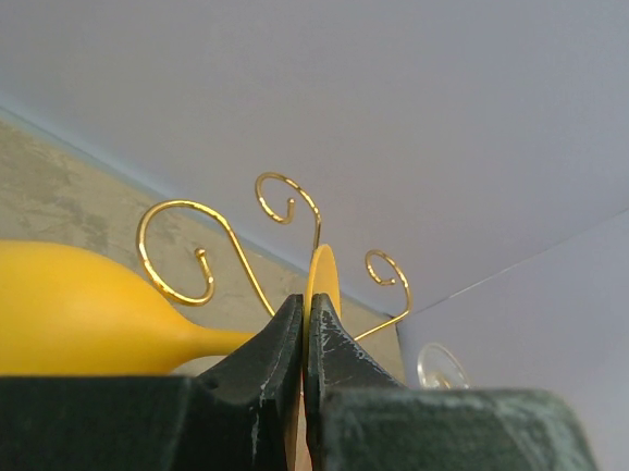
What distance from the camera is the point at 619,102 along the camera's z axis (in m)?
0.593

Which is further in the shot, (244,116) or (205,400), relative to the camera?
(244,116)

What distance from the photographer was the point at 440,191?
0.716 m

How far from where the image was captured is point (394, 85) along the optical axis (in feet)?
1.845

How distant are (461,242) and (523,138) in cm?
24.8

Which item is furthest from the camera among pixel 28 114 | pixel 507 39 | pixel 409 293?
pixel 409 293

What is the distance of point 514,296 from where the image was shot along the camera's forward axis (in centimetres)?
86.1

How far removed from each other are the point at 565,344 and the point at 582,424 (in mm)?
137

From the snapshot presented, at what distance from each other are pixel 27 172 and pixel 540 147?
0.723 metres

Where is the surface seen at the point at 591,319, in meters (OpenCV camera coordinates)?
(0.499, 0.151, 0.736)

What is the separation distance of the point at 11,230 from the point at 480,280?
842 mm

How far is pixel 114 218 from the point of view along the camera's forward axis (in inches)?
23.10

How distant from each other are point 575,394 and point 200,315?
2.084 ft

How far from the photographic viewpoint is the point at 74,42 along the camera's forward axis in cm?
50.5

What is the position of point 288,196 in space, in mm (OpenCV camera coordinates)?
(-42, -65, 709)

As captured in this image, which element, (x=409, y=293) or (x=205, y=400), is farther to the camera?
(x=409, y=293)

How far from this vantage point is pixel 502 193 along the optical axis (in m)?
0.725

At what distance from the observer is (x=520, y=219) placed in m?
0.778

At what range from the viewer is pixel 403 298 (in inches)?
38.05

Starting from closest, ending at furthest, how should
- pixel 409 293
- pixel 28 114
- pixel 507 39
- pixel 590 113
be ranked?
pixel 507 39 < pixel 28 114 < pixel 590 113 < pixel 409 293

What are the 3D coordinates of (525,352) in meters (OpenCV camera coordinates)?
(0.404, 0.226, 0.793)

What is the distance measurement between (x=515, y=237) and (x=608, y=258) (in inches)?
6.56
